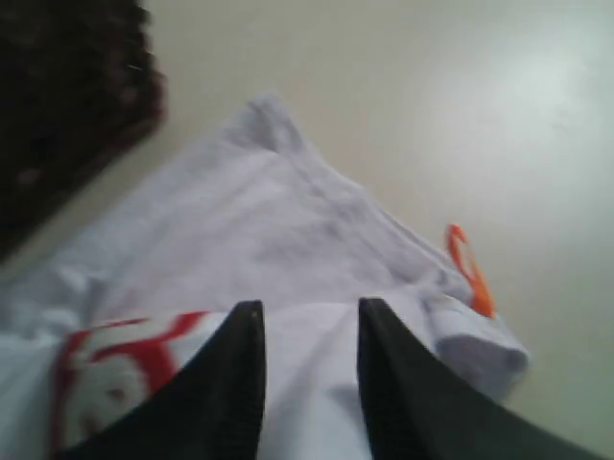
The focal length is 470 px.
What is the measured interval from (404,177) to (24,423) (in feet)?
0.865

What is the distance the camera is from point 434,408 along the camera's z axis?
7.0 cm

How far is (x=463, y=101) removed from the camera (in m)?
0.391

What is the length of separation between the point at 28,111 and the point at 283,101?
181 mm

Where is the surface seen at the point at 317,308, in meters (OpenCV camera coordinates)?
(0.007, 0.057, 0.270)

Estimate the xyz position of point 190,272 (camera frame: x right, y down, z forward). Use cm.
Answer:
(-6.8, 3.8, 27.9)

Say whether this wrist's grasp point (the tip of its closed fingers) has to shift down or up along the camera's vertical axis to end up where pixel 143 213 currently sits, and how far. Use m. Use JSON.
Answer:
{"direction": "up", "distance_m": 0.029}

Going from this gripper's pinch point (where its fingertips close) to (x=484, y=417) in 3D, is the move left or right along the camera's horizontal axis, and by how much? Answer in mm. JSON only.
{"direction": "right", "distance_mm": 24}

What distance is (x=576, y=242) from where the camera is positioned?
0.325 m

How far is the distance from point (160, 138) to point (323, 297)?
161 millimetres

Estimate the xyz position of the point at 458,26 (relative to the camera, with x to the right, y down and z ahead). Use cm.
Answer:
(14.2, -16.9, 44.2)

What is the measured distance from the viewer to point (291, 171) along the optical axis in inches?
13.08

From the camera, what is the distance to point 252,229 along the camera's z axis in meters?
0.304

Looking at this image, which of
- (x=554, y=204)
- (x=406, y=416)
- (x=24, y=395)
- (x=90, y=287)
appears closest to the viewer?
(x=406, y=416)

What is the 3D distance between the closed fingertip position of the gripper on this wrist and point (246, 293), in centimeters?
16.4

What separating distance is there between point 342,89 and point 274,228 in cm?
14.1

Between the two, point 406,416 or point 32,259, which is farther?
point 32,259

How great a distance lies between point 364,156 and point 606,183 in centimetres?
18.4

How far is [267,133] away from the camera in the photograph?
347 mm

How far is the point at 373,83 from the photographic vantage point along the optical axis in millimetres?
389

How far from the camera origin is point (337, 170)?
1.108 feet

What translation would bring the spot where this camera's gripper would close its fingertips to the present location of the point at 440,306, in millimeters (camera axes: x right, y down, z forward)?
(77, 25, 154)

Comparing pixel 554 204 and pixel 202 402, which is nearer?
pixel 202 402

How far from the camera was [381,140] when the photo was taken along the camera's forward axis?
1.172ft

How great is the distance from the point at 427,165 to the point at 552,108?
135 millimetres

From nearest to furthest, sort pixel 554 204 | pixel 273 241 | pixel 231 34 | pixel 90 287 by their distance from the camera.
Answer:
pixel 90 287 < pixel 273 241 < pixel 554 204 < pixel 231 34

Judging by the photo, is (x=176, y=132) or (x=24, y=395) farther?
(x=176, y=132)
